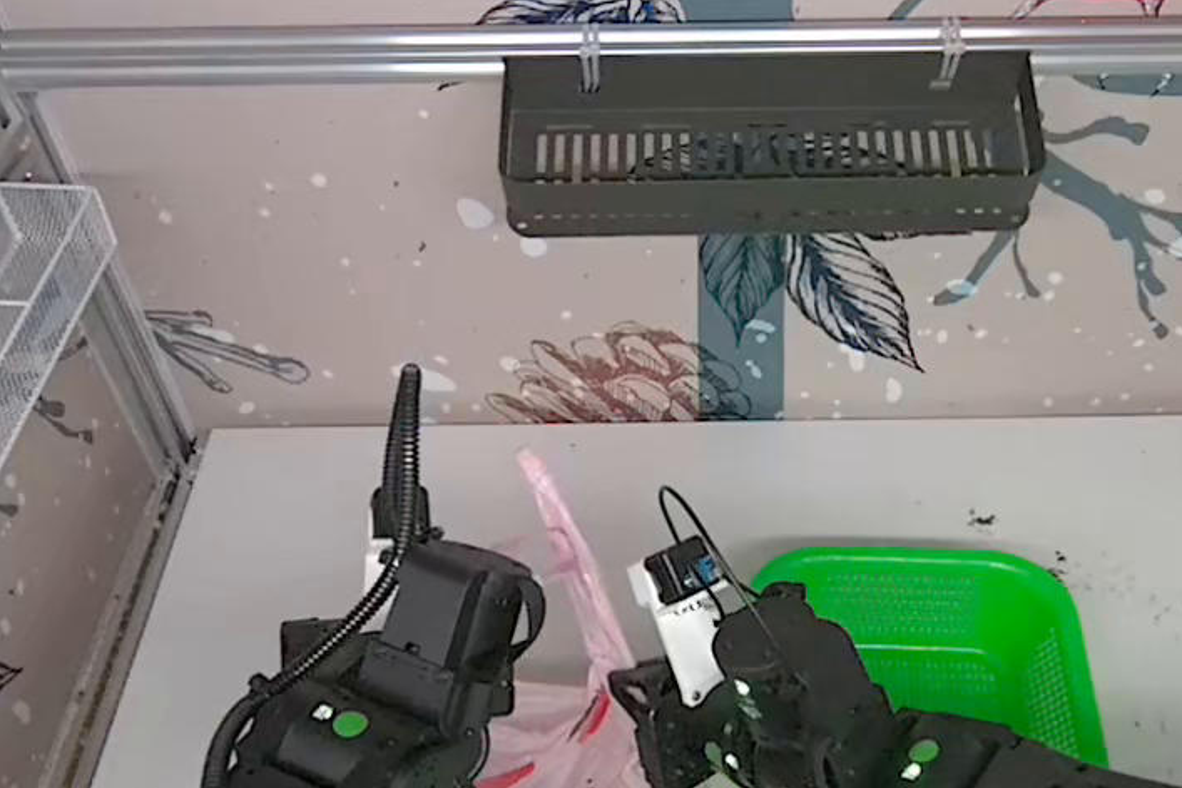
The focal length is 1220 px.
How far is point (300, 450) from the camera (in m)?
1.270
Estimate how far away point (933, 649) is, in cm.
106.7
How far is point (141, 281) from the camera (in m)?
1.152
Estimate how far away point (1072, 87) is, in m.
1.021
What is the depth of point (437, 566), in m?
0.601
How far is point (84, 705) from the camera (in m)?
1.108
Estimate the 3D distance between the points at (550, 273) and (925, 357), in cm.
39.0
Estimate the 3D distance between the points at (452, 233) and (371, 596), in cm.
59.6
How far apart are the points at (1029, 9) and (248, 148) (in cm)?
66.7
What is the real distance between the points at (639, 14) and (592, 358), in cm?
35.8
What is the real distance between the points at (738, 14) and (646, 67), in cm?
9.8
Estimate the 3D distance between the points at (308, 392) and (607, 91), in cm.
47.8
